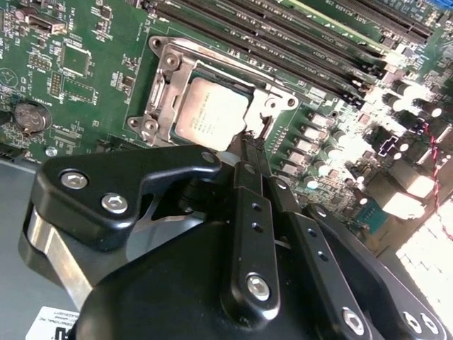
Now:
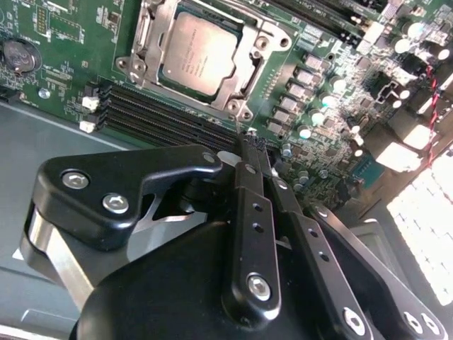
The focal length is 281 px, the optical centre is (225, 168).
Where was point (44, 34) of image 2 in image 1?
[57, 96]
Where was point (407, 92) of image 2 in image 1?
[406, 145]
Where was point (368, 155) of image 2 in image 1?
[372, 202]
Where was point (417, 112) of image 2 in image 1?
[416, 162]
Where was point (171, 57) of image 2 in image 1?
[184, 117]
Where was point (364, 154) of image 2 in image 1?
[368, 201]
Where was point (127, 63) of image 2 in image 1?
[138, 122]
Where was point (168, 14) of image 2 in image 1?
[183, 79]
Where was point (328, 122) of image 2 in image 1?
[333, 173]
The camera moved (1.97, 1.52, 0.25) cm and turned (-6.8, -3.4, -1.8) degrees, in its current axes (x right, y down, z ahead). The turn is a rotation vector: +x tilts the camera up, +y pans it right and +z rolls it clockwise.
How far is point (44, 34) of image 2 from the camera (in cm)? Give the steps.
Match in image 1: (57, 96)
Lens distortion: small
Without the rotation = (57, 96) rotated by (6.8, 3.4, 1.8) degrees = (76, 57)
Shift in x = 76 - 44 = 32 px
Pixels from centre = 76 - 225 = -149 px
Depth = (focal length * move right - pixels from centre * move ahead) / shift = (281 * 1.97 - (-149) * 0.25) / 32 = (553.57 - (-37.25)) / 32 = 590.82 / 32 = 18.5 cm
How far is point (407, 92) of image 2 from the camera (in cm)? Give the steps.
Match in image 1: (406, 145)
Lens distortion: small
Without the rotation = (406, 145) rotated by (6.8, 3.4, 1.8) degrees = (435, 116)
Shift in x = 435 - 407 = 28 px
Pixels from centre = 435 - 225 = 210 px
Depth = (focal length * move right - pixels from centre * move ahead) / shift = (281 * 1.97 - 210 * 0.25) / 28 = (553.57 - 52.5) / 28 = 501.07 / 28 = 17.9 cm
